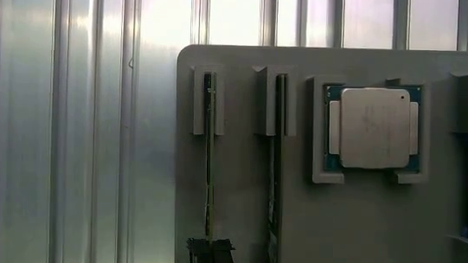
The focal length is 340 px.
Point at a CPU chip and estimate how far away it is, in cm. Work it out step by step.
Location: (373, 128)
Edges: (326, 127), (418, 128)
Span in pixels = sqrt((418 - 326)^2 + (128 - 127)^2) = 92 px
Real span ≈ 5.0 cm
Depth = focal length * real span / span in pixels = 340 * 5.0 / 92 = 18.5 cm
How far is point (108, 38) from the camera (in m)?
0.197
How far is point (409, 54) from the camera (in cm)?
19.6
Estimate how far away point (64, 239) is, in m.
0.198
